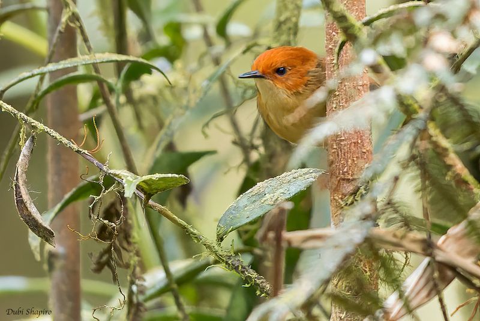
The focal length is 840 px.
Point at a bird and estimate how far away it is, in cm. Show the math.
Location: (288, 89)
Opposite edges: (284, 46), (293, 142)
Apparent span = sqrt((293 - 284)^2 + (142 - 46)^2) = 96 px
Real span ≈ 5.6 cm
Distance from the camera = focal length * real span / apparent span = 840 * 5.6 / 96 = 49.0 cm
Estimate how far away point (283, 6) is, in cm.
44.9
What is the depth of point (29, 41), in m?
0.542
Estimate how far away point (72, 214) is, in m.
0.413
